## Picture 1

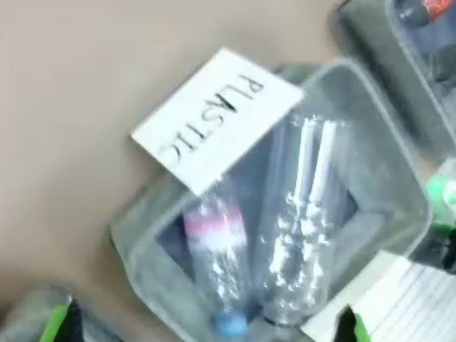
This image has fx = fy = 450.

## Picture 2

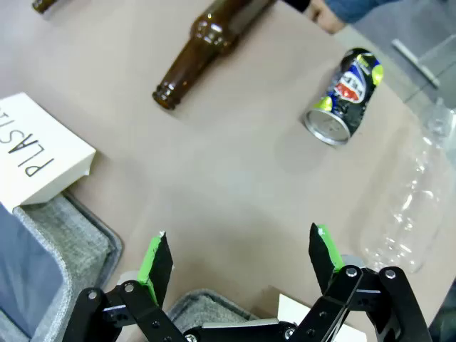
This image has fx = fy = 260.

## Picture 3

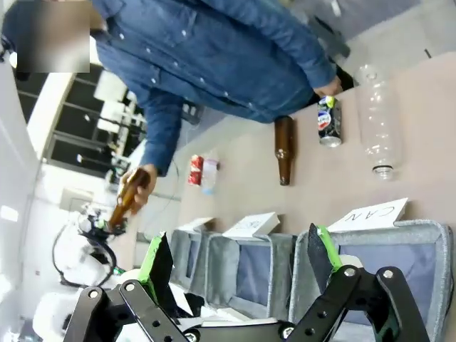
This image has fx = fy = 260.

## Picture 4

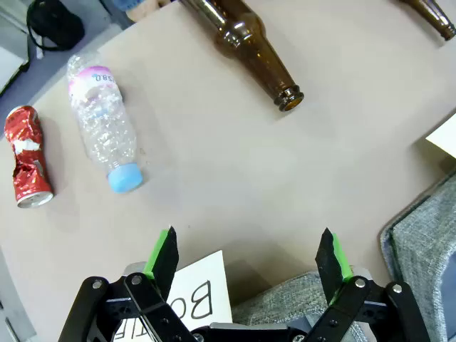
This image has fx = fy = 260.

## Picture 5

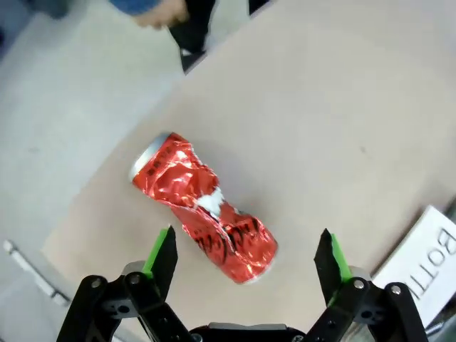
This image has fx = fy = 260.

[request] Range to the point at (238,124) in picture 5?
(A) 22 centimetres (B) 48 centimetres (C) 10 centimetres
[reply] A
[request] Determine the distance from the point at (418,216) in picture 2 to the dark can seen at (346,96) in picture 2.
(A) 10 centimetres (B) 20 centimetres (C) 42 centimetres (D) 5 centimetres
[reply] B
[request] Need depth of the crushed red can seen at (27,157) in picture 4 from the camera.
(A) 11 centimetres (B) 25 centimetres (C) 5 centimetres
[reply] B
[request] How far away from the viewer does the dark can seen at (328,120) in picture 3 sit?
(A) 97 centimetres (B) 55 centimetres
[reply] B
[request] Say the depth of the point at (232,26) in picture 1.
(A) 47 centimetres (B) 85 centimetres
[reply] A
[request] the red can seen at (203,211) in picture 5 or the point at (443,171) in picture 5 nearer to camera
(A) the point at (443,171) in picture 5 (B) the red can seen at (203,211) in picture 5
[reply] B
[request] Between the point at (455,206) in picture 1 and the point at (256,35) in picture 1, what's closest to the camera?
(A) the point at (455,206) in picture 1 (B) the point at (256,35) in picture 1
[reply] B
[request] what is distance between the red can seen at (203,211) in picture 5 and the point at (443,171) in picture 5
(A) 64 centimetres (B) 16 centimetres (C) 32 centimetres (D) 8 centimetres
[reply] C
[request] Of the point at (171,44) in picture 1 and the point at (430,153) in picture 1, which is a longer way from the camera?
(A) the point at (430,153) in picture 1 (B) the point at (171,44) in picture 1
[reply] A
